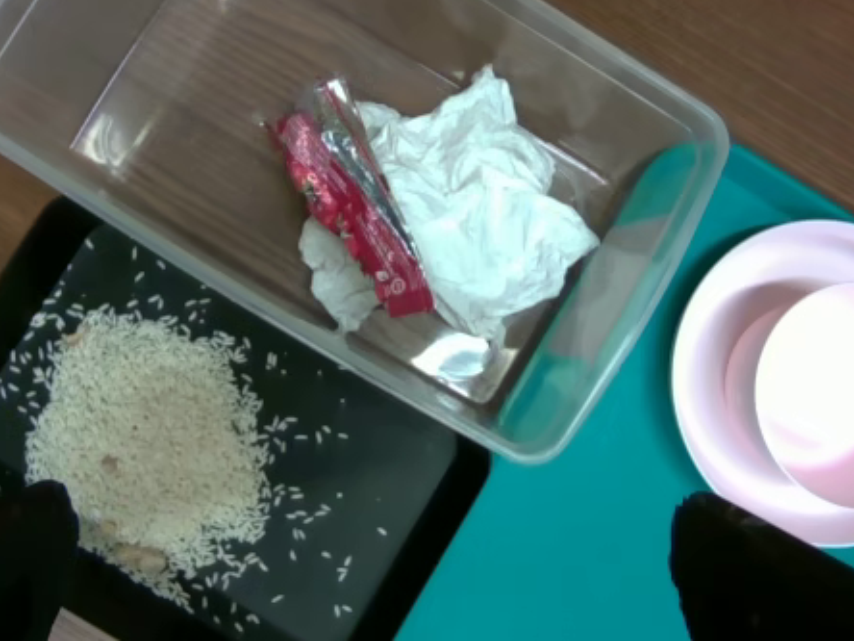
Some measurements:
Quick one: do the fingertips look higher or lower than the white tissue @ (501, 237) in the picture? Lower.
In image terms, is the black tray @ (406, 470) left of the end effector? No.
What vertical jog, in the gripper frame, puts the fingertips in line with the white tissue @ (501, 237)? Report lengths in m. Down: 0.052 meters.
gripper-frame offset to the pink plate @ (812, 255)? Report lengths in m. Right: 0.261 meters, down: 0.069 meters, forward: 0.275 meters.
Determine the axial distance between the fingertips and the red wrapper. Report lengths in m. 0.247 meters.
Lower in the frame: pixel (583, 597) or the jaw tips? Pixel (583, 597).
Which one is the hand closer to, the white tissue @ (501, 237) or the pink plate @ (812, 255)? The white tissue.
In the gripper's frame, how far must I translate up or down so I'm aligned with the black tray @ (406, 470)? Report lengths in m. Down: 0.178 meters.
